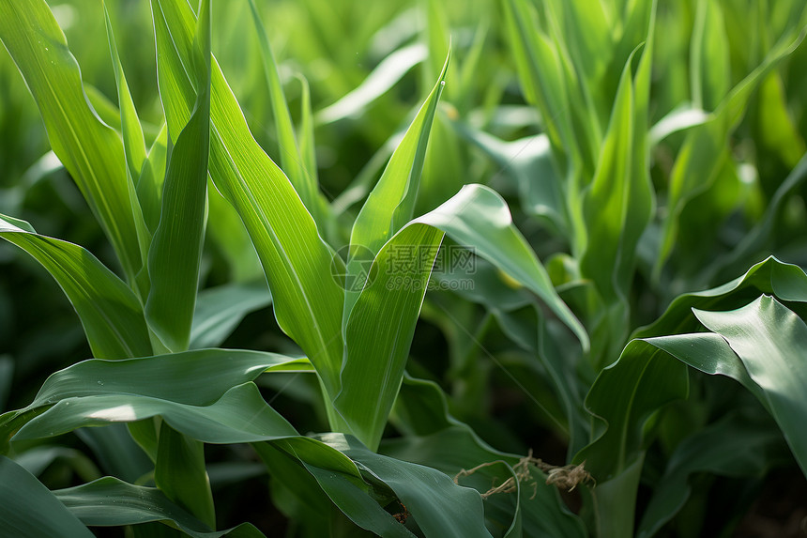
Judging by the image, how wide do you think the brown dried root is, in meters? 0.044 metres
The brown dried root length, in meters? 0.133 metres
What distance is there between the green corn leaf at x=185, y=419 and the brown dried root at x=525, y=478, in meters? 0.339 metres
